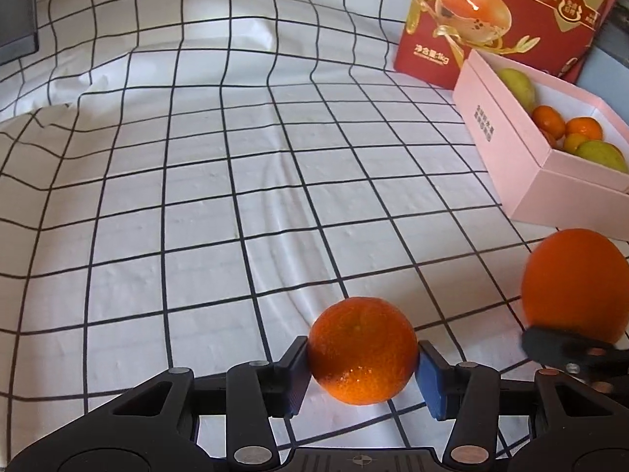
<question>Of the two, the small mandarin and the checked cloth, which is closest to the camera?</question>
<answer>the small mandarin</answer>
<question>Could a parallel gripper set to 4 inches close around the small mandarin? Yes or no?</question>
<answer>yes</answer>
